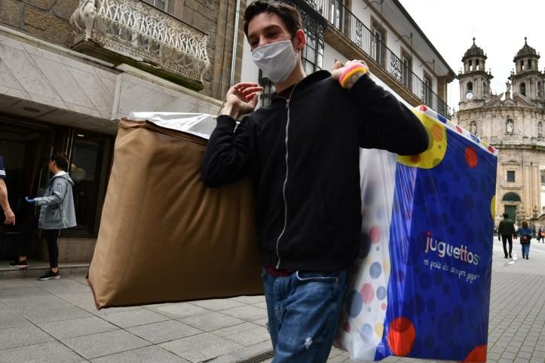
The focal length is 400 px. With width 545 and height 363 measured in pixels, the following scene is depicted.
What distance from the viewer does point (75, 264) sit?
8.30 metres

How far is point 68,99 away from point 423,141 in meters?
7.50

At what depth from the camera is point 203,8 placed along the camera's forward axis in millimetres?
9964

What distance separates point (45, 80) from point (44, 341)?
485 cm

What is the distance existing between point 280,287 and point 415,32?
810 inches

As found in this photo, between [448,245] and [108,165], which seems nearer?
[448,245]

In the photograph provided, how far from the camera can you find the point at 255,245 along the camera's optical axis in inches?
68.0

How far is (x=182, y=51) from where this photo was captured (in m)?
8.89

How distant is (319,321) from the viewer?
1.40m

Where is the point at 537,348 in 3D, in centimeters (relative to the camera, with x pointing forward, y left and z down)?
(431, -302, 190)

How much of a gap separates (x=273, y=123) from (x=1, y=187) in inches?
203

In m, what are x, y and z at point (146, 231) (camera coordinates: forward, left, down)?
(1.45, 0.43, 0.17)

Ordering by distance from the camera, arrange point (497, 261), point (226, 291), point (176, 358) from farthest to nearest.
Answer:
point (497, 261) > point (176, 358) > point (226, 291)

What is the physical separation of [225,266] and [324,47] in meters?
12.9

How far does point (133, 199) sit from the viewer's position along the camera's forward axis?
1439 mm

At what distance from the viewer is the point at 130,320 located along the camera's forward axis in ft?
16.2

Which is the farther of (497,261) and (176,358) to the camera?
(497,261)

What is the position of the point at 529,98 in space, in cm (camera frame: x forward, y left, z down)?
(7427, -5078, -1645)

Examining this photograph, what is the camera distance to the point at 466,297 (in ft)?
5.23

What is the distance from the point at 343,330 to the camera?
1.57 meters

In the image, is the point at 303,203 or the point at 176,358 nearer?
the point at 303,203

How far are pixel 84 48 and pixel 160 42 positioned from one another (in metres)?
1.45

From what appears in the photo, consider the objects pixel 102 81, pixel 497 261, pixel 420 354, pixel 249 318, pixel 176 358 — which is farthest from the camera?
pixel 497 261
